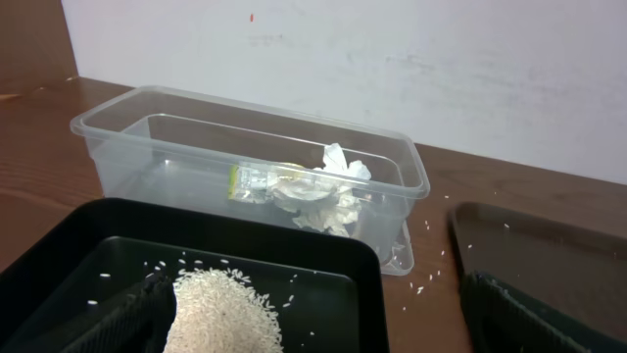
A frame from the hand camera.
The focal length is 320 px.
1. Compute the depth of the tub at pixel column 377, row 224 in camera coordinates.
0.286m
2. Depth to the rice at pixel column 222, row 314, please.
0.254m
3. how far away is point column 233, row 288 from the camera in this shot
0.274m
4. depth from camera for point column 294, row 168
0.264m
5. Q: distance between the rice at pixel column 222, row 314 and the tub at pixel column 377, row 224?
0.150m
